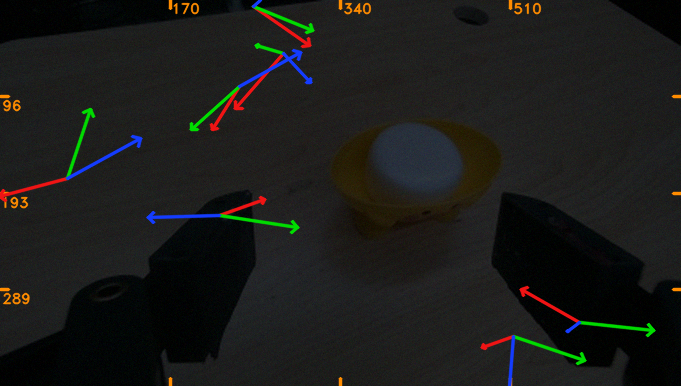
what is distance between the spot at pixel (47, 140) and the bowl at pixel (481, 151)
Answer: 35.2 cm
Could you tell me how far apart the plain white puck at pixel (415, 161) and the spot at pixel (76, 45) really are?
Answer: 37.5 cm
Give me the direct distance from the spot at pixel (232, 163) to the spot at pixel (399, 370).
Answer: 20.2 cm
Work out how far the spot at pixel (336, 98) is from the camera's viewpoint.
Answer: 35.3 cm
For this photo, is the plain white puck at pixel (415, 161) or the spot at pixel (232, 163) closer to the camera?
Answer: The plain white puck at pixel (415, 161)
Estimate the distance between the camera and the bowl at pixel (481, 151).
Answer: 26.0 cm
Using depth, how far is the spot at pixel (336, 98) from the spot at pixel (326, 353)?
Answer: 23.7 cm
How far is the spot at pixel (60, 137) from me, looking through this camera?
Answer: 29.3 cm
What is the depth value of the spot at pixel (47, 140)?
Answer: 29.0 cm
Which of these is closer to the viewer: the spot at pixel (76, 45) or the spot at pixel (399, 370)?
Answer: The spot at pixel (399, 370)
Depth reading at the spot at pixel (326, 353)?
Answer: 21.9 cm
